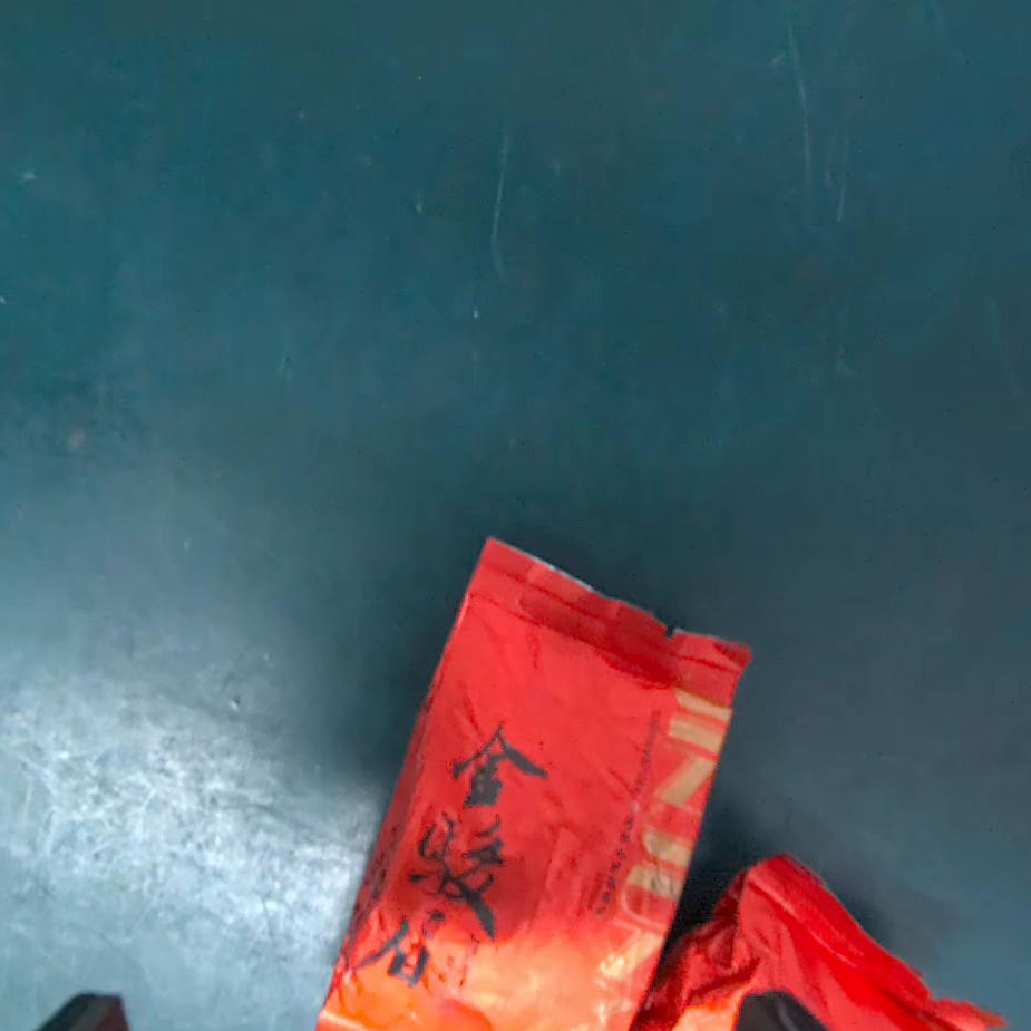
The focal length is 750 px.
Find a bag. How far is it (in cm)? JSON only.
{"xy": [528, 865], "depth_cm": 13.5}
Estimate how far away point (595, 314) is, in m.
0.15
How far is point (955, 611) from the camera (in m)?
0.16
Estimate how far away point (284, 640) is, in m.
0.16
